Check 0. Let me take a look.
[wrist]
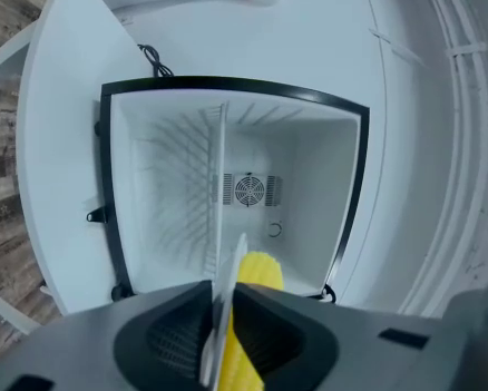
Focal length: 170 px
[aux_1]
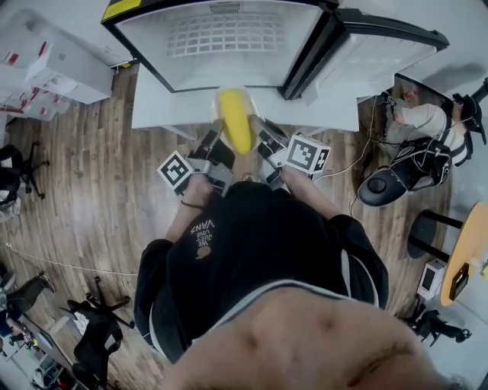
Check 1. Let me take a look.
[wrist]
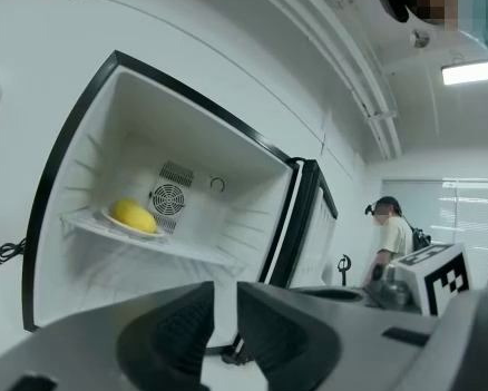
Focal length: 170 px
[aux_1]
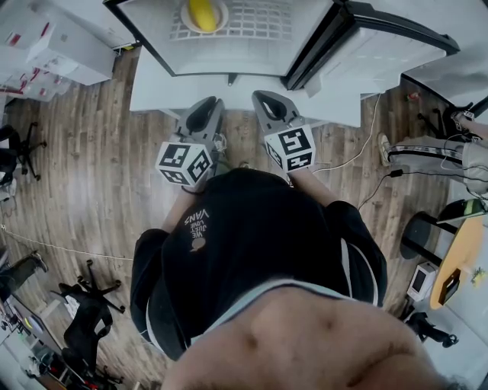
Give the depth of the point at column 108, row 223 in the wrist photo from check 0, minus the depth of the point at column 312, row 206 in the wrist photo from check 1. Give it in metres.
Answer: -0.097 m
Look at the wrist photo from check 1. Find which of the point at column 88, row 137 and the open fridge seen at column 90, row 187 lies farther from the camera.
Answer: The open fridge seen at column 90, row 187
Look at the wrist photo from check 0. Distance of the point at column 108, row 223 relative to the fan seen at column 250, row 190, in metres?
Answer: About 0.352 m
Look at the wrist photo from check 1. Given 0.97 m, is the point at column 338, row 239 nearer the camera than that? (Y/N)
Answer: N
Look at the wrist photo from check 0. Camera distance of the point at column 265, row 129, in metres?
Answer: About 0.434 m
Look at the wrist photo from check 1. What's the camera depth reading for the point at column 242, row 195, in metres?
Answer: About 0.472 m
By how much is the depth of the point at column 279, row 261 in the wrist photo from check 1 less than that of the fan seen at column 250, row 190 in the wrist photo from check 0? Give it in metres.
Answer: 0.155 m
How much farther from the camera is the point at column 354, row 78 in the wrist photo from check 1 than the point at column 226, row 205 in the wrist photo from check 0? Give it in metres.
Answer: 0.898 m
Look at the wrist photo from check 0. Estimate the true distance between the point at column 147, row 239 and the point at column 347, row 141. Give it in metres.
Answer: About 0.478 m
